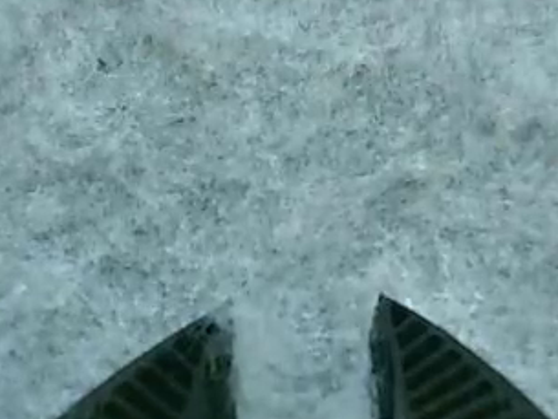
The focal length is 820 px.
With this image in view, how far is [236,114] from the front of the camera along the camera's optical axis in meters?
0.133

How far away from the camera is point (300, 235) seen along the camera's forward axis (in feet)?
0.427

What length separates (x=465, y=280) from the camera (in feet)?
0.420

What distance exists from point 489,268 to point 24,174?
0.247 ft

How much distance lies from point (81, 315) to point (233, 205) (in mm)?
30

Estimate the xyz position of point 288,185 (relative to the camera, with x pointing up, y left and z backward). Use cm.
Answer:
(0.4, -0.1, -13.1)

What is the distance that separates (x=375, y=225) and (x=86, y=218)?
0.151ft

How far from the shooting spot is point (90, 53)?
0.135 m

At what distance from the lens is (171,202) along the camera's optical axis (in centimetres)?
13.2

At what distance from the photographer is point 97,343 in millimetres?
130

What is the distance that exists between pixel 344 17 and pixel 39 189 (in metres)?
0.057

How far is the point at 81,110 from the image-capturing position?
13.4cm

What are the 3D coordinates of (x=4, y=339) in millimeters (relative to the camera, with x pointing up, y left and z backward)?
(-21, 43, -131)

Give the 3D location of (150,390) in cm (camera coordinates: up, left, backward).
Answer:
(-2.3, 1.7, -10.7)

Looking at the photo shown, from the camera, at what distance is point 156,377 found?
109mm

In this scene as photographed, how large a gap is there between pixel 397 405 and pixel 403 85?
0.051 meters

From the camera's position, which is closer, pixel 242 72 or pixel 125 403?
pixel 125 403

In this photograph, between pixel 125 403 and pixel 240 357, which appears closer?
pixel 125 403

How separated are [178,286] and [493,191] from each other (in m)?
0.052

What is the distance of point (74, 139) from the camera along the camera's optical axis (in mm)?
134
